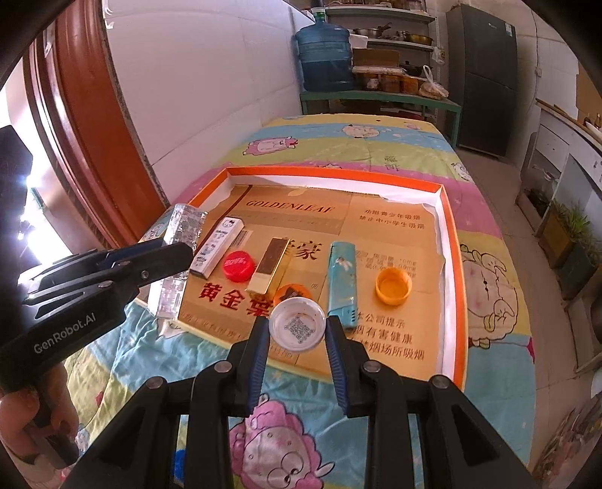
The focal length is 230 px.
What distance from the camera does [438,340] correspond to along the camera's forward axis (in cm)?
14.6

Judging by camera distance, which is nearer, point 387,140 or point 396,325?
point 396,325

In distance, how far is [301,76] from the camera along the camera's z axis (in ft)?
2.94

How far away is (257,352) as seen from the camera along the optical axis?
8.5cm

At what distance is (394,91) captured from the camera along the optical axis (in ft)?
2.75

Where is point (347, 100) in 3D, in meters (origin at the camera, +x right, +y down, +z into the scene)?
(0.384, -1.287, 1.479)

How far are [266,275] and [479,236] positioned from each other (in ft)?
0.79

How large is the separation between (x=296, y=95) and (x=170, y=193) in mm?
872

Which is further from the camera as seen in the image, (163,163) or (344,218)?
(163,163)

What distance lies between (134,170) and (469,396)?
1.536ft

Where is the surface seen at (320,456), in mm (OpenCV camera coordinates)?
(14, 124, 109)

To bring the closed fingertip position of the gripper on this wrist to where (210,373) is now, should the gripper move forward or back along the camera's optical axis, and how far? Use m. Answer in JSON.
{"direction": "back", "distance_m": 0.061}

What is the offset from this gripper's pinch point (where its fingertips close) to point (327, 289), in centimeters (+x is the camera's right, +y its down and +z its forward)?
(2.3, -1.4, 6.2)

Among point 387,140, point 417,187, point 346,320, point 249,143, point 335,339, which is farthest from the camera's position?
point 249,143

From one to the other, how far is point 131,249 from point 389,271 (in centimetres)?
19.7

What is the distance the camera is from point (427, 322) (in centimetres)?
15.8

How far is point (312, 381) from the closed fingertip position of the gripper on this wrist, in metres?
0.05

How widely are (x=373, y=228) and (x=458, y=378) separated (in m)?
0.17

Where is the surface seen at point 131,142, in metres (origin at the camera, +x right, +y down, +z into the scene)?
(-0.250, -0.179, 0.242)

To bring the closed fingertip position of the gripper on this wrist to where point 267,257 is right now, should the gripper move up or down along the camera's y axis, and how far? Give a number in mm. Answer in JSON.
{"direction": "up", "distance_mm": 41}

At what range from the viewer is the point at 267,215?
0.874 feet

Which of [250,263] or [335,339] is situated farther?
[250,263]

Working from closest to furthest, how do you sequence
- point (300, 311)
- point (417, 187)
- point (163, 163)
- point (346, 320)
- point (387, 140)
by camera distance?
point (300, 311) → point (346, 320) → point (417, 187) → point (163, 163) → point (387, 140)

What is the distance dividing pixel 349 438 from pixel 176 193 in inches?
16.76

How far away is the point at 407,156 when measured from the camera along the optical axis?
34.6 centimetres

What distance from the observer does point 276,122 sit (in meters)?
0.58

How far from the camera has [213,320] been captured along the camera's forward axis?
186 millimetres
